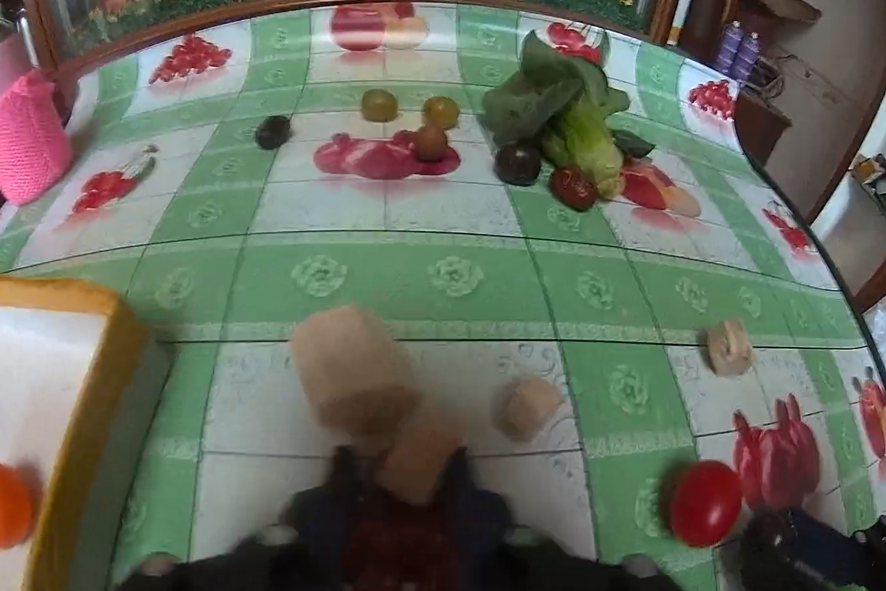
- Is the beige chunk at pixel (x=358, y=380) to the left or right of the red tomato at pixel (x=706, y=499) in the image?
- Left.
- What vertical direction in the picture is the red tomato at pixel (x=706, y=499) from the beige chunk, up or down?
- Down.
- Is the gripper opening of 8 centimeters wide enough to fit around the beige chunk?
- Yes.
